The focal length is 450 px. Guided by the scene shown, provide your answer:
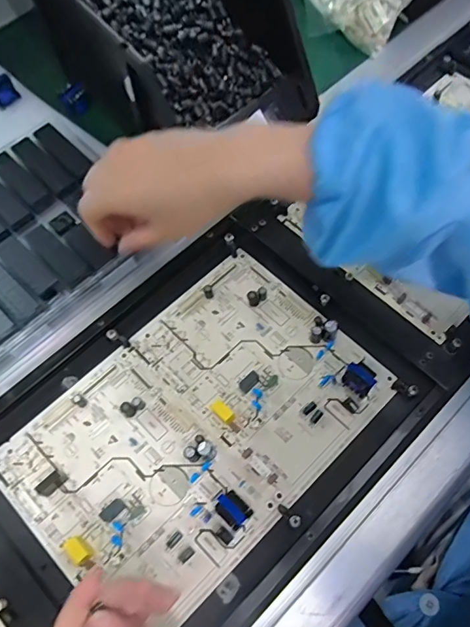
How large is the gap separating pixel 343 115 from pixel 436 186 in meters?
0.068

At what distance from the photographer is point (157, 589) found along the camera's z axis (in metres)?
0.262

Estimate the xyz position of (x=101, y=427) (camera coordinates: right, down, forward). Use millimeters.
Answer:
(-110, 96, 375)

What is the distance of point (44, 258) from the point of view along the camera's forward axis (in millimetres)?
408

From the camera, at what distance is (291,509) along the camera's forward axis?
325mm

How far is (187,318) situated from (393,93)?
0.236 m

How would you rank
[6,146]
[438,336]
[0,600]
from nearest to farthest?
1. [0,600]
2. [438,336]
3. [6,146]

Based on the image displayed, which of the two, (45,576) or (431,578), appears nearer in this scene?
(45,576)

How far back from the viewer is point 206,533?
1.071 feet

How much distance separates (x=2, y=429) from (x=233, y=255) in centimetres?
25.1

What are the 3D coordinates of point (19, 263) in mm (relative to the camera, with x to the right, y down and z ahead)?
(-182, -40, 408)

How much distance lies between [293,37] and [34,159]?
0.846 feet

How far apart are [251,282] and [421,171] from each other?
194mm

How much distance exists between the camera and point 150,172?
312 millimetres

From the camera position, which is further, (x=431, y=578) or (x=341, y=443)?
(x=431, y=578)

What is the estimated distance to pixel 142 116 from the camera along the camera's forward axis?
0.427 meters

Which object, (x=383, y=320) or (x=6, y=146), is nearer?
(x=383, y=320)

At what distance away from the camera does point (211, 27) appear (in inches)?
18.62

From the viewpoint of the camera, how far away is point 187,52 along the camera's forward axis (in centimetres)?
47.0

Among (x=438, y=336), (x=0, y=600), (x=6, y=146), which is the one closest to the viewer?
(x=0, y=600)

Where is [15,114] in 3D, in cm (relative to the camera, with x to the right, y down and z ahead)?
(-21.5, -19.3, 49.3)

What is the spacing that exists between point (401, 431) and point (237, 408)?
135 millimetres

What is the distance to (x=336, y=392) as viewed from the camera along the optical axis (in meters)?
0.369
